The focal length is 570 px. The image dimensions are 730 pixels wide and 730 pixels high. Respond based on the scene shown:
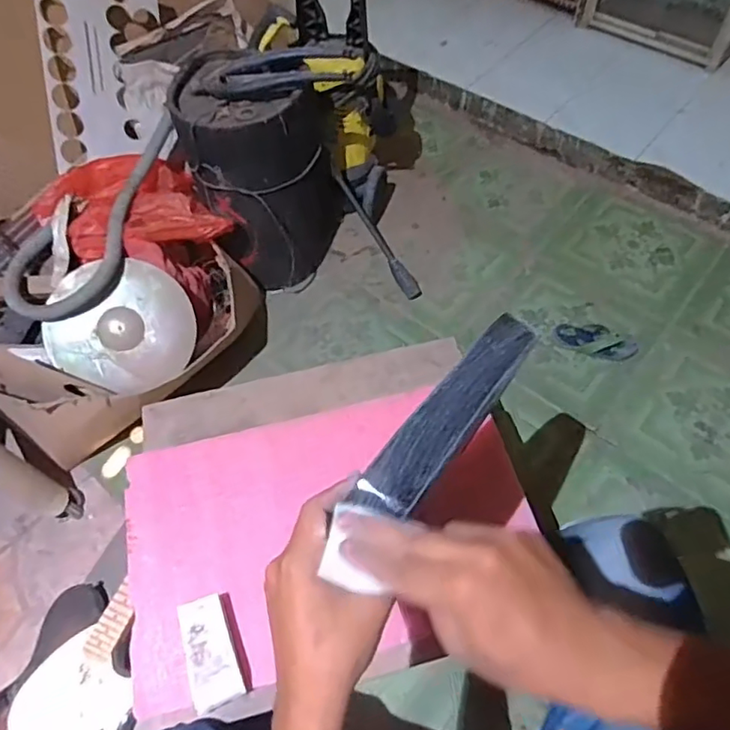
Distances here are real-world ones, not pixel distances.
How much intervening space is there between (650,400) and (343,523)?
114.6 cm

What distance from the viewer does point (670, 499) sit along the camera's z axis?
117.5cm

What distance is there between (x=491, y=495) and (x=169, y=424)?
48.9cm

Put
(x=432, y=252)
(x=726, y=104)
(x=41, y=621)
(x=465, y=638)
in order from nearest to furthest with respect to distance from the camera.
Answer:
1. (x=465, y=638)
2. (x=41, y=621)
3. (x=432, y=252)
4. (x=726, y=104)

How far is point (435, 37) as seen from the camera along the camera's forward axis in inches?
78.72

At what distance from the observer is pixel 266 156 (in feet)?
3.938

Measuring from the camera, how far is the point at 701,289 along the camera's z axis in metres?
1.436

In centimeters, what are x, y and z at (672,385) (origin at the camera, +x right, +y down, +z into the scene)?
(71.8, 4.8, 132.2)

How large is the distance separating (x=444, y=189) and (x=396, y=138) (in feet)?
0.804

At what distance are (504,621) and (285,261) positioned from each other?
1.180m

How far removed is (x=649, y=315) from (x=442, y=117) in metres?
0.952

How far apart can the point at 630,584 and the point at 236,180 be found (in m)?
1.053

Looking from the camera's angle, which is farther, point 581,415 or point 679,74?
point 679,74

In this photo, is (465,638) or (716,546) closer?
(465,638)

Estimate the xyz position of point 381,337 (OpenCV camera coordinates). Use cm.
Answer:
(4.1, -7.0, 144.0)

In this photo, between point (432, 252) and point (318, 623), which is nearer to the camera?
point (318, 623)

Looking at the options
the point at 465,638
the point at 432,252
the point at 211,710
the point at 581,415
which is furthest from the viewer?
the point at 432,252

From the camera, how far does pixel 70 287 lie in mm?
1149

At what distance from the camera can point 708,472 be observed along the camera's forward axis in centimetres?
119.7

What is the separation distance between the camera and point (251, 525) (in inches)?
30.30

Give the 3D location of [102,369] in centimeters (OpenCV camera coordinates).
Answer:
(-54.1, 0.8, 116.6)

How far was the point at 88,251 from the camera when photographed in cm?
123.0

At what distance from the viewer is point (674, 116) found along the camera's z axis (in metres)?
1.792
